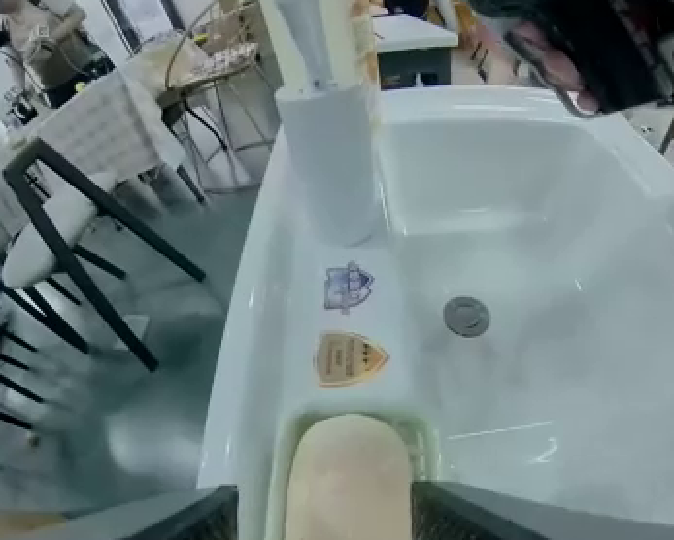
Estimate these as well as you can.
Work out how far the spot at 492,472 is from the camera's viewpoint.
Roughly 24.1 cm.
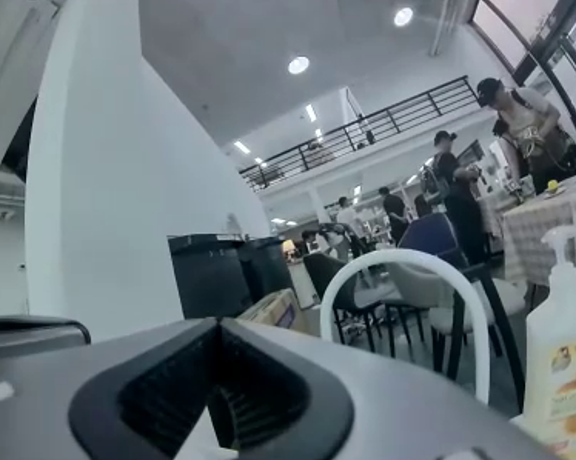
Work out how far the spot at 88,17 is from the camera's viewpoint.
Roughly 31.0 cm.
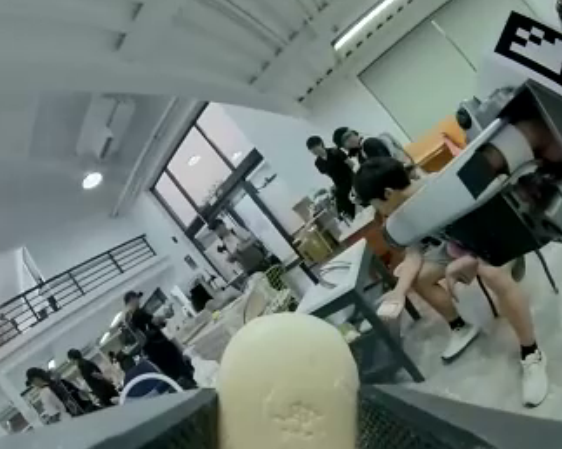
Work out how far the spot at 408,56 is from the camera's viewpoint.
Roughly 408.2 cm.
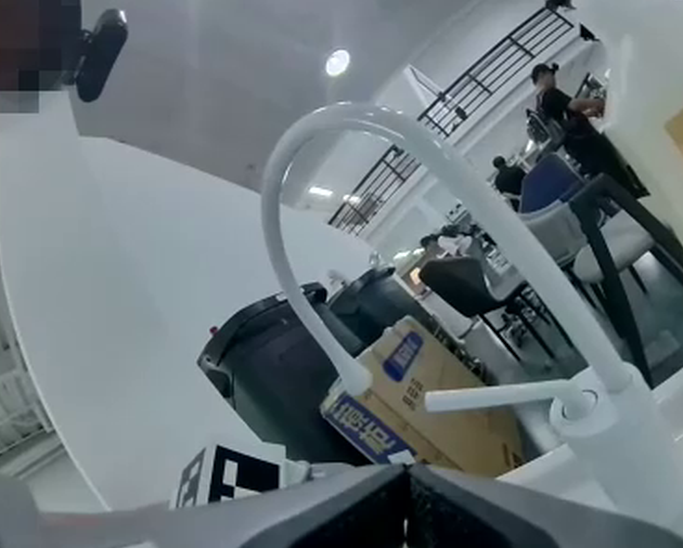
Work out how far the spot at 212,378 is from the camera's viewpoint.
Roughly 78.4 cm.
